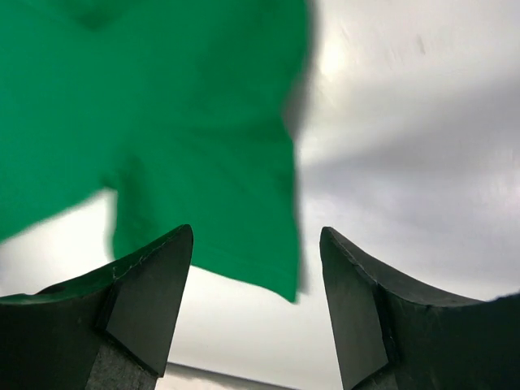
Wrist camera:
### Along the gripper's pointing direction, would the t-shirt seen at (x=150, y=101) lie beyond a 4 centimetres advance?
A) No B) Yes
B

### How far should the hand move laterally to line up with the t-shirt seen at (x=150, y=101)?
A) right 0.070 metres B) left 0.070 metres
B

